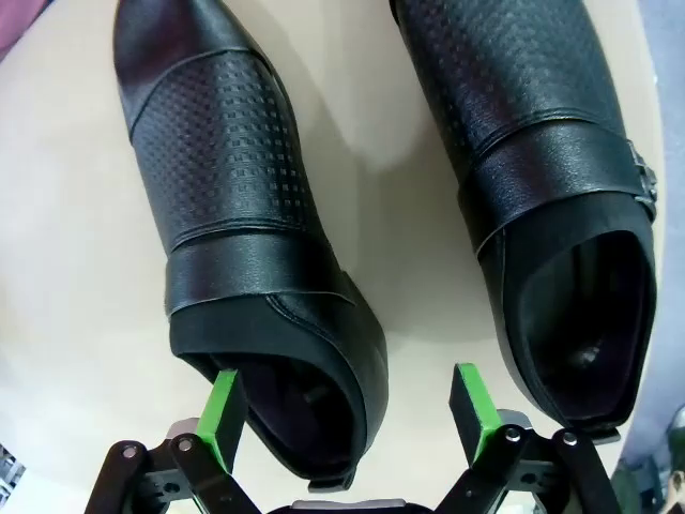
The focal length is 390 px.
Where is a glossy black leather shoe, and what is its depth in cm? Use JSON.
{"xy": [262, 302], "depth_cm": 13.5}
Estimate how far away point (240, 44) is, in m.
0.14
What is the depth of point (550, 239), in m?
0.10
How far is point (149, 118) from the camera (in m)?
0.15
